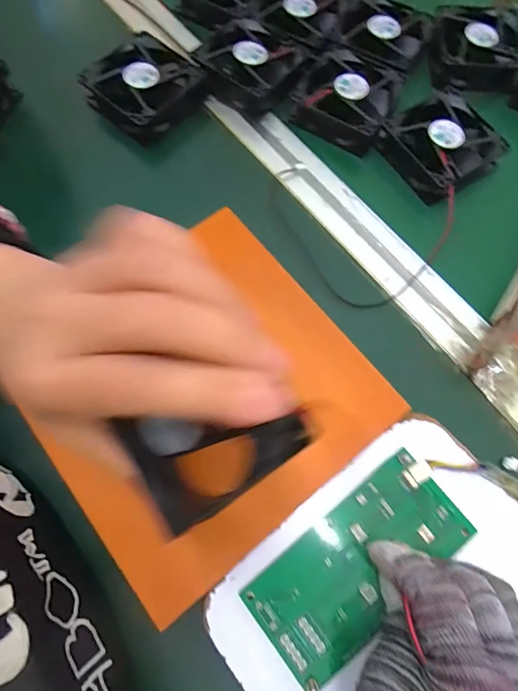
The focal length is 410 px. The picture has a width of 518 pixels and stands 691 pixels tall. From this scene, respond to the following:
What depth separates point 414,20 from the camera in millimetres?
392

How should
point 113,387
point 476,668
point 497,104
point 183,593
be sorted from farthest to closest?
point 497,104, point 183,593, point 476,668, point 113,387

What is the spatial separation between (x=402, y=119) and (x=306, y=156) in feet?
0.291

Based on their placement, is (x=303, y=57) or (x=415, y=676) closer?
(x=415, y=676)

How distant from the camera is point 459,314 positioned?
320 mm

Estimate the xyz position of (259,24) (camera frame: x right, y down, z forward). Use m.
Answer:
(0.000, -0.311, 0.399)

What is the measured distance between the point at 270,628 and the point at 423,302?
0.805 ft

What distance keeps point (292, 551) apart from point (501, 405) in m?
0.181

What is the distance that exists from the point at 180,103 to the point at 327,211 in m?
0.155

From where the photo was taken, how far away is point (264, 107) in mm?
369

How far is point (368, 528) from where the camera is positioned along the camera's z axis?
0.833ft

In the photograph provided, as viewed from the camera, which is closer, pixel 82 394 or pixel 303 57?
pixel 82 394

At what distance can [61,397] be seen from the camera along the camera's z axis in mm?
141

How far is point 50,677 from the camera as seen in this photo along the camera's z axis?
0.596 ft

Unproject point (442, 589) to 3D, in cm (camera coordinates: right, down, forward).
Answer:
(8.4, 11.2, 18.9)

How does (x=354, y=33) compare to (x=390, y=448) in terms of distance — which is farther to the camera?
(x=354, y=33)

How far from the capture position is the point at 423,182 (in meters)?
0.350

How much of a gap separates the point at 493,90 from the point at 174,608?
50.4cm

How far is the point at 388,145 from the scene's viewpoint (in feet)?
1.224

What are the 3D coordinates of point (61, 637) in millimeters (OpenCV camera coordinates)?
(-96, 141, 199)

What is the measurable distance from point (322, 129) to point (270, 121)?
0.049 meters

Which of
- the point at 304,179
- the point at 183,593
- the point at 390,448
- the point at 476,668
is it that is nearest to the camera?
the point at 476,668

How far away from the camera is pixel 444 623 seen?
0.588 feet
